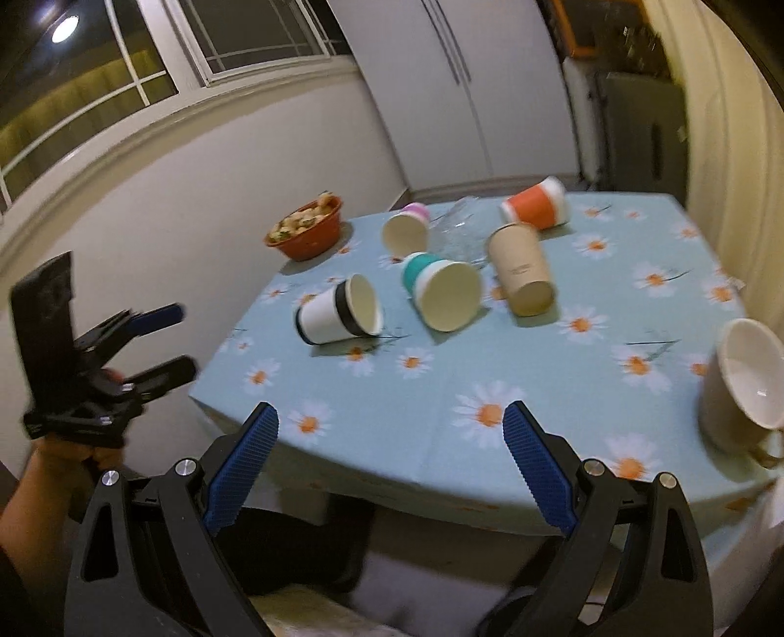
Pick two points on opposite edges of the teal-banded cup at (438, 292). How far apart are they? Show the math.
Physical size ≈ 7.1 cm
Endpoints: (430, 327), (447, 259)
Size in the image = √((447 - 430)² + (327 - 259)²) = 70 px
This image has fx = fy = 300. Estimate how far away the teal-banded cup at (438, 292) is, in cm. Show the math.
Distance = focal length · physical size / size in the image = 300 · 7.1 / 70 = 30.4 cm
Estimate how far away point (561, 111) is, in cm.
101.3
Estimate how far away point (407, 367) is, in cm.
31.0
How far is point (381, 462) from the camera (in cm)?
24.4
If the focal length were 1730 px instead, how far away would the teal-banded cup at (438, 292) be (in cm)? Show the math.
Distance = focal length · physical size / size in the image = 1730 · 7.1 / 70 = 175.5 cm
